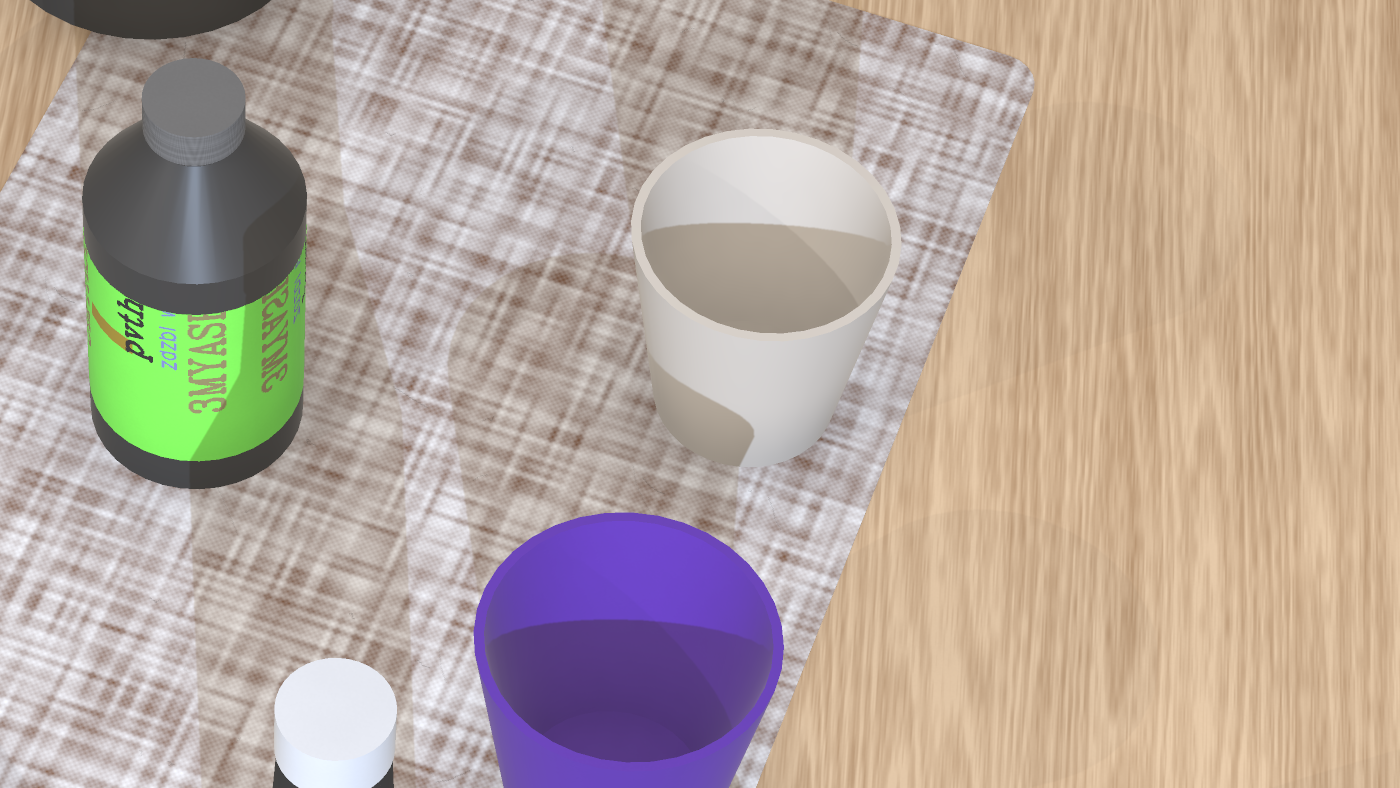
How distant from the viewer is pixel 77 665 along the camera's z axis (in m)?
1.46

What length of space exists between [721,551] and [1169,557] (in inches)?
7.20

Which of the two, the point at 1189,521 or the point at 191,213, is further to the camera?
the point at 1189,521

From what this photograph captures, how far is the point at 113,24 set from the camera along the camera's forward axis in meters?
1.60

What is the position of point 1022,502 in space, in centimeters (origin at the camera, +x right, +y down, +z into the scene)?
(10.2, 3.4, 152.6)

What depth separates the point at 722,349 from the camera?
1.46 m

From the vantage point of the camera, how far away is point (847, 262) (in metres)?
1.51

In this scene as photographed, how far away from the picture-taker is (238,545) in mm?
1493

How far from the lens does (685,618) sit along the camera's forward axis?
142.7cm

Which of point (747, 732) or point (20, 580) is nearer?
point (747, 732)

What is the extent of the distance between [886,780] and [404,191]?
0.27 metres

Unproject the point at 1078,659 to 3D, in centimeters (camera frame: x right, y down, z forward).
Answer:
(11.7, 8.2, 149.2)

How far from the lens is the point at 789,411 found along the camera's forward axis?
1.50m

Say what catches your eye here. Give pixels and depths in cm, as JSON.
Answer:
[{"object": "cup", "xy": [760, 271], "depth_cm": 153.9}]

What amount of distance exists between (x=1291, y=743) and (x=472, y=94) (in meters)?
0.35

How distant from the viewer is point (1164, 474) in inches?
60.50

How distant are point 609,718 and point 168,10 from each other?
30.1 cm
